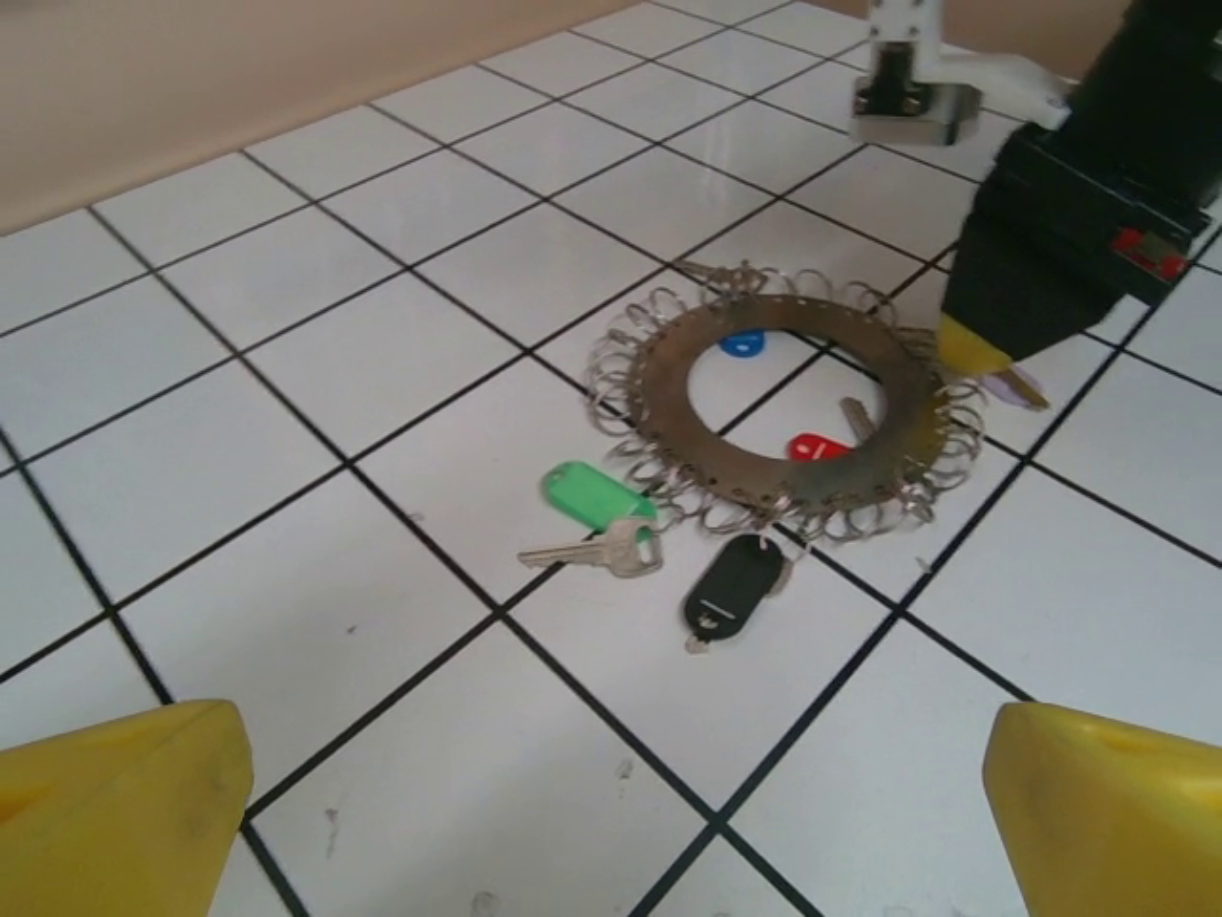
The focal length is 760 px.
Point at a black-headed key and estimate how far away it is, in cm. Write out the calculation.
Pixel: (736, 591)
Opposite edges: (706, 571), (751, 616)
Size in pixels = sqrt((751 - 706)^2 + (616 - 571)^2) = 64 px
True size ≈ 2.2 cm
Depth = focal length * true size / size in pixels = 760 * 2.2 / 64 = 26.1 cm
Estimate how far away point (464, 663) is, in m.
0.255
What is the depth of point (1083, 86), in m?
0.225
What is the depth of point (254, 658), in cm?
25.7
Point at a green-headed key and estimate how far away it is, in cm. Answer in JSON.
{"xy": [596, 501], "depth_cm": 29.5}
